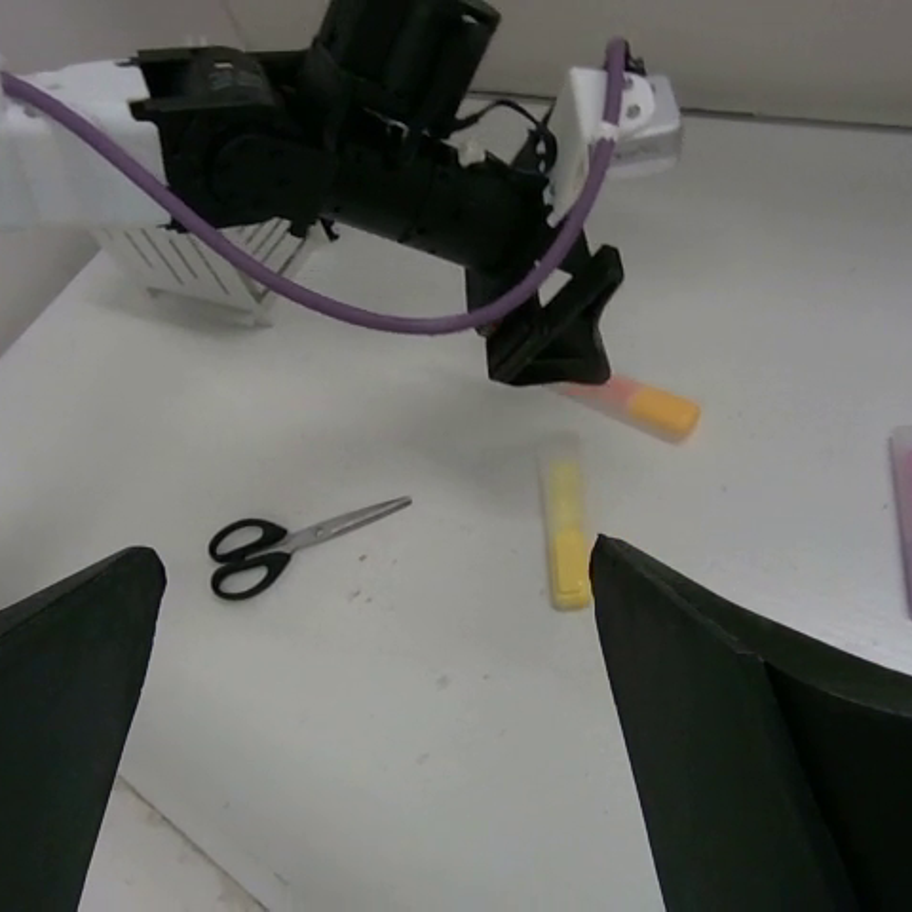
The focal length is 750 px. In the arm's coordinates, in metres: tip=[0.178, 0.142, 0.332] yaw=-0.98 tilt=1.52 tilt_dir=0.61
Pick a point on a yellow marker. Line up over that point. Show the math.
Yellow marker: at (563, 494)
Spot straight below the gripper: (584, 839)
Gap right in the image ~ 0.018 m (measured parallel to the ground, though from here the point appears left of the landing spot)
Gap up in the image ~ 0.201 m
Image right, in the arm's axes = (cos(yaw), sin(yaw)) = (cos(-0.98), sin(-0.98)) = (0.557, -0.830)
Image up, in the arm's axes = (-sin(yaw), cos(yaw)) = (0.830, 0.557)
Move = gap right * image right + gap up * image up = 0.018 * (0.557, -0.830) + 0.201 * (0.830, 0.557) = (0.177, 0.097) m
New position = tip + move = (0.178, 0.142) + (0.177, 0.097) = (0.355, 0.239) m
Length of the move = sqrt(0.177**2 + 0.097**2) = 0.202 m
Lined up already (within 0.02 m)? 0.202 >= 0.02, so no
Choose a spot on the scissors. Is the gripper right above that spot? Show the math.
Scissors: at (268, 555)
Spot straight below the gripper: (584, 839)
Gap right in the image ~ -0.197 m
Gap up in the image ~ 0.197 m
Image right, in the arm's axes = (cos(yaw), sin(yaw)) = (cos(-0.98), sin(-0.98)) = (0.557, -0.830)
Image up, in the arm's axes = (-sin(yaw), cos(yaw)) = (0.830, 0.557)
Move = gap right * image right + gap up * image up = -0.197 * (0.557, -0.830) + 0.197 * (0.830, 0.557) = (0.054, 0.273) m
New position = tip + move = (0.178, 0.142) + (0.054, 0.273) = (0.232, 0.415) m
Length of the move = sqrt(0.054**2 + 0.273**2) = 0.278 m
Lined up (within 0.02 m)? 0.278 >= 0.02, so no
